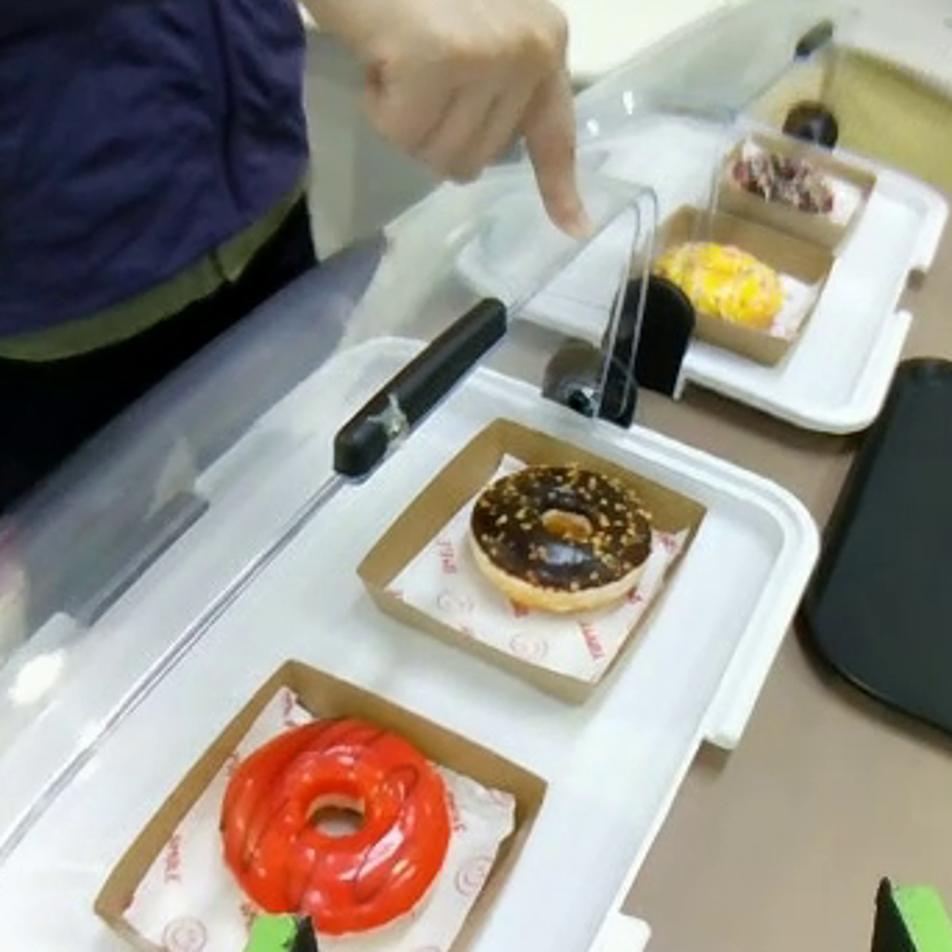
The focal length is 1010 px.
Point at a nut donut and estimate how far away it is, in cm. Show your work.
Position in the image: (560, 533)
Endpoints: (471, 538), (649, 538)
Apparent size = 649 − 471 = 178 px
Actual size ≈ 9.1 cm
Distance = focal length × actual size ÷ apparent size = 1010 × 9.1 ÷ 178 = 51.6 cm
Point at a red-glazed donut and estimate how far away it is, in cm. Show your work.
Position in the image: (357, 881)
Endpoints: (224, 826), (449, 826)
Apparent size = 449 − 224 = 225 px
Actual size ≈ 8.9 cm
Distance = focal length × actual size ÷ apparent size = 1010 × 8.9 ÷ 225 = 40.0 cm
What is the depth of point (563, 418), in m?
0.582
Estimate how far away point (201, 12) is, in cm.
57.0
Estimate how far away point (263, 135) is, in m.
0.681
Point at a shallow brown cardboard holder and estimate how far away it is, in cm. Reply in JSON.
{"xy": [332, 700], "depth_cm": 43.6}
